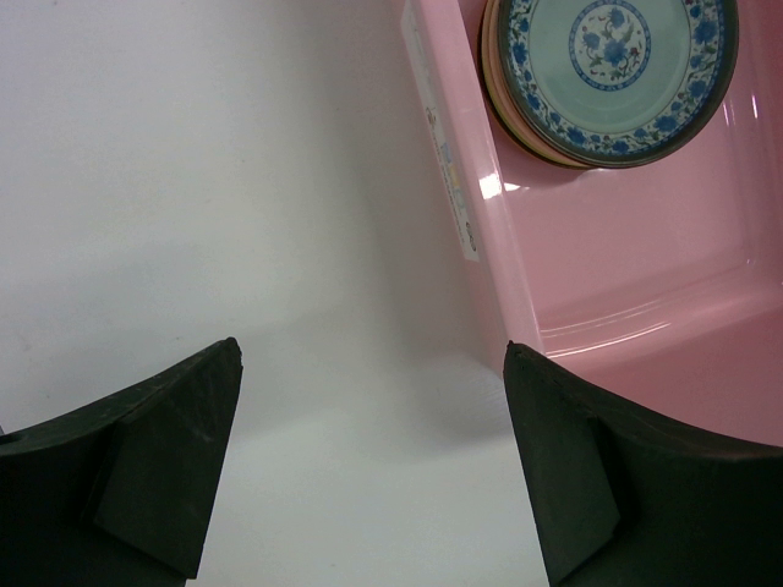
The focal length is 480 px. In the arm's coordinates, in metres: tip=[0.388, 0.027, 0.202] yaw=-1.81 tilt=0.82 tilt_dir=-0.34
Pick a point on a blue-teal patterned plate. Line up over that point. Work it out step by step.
Blue-teal patterned plate: at (618, 80)
Going straight down, the gripper lands at: (355, 304)
Offset right in the picture ≈ 0.159 m
Offset up in the picture ≈ 0.139 m
Picture right, in the arm's axes = (cos(yaw), sin(yaw)) = (cos(-1.81), sin(-1.81)) = (-0.237, -0.972)
Picture up, in the arm's axes = (-sin(yaw), cos(yaw)) = (0.972, -0.237)
Move = offset right · picture right + offset up · picture up = 0.159 · (-0.237, -0.972) + 0.139 · (0.972, -0.237) = (0.097, -0.187) m
Target = tip + move = (0.388, 0.027) + (0.097, -0.187) = (0.485, -0.160) m
Distance to move = √(0.097² + (-0.187)²) = 0.211 m
Already lined up (within 0.02 m)? 0.211 ≥ 0.02, so no
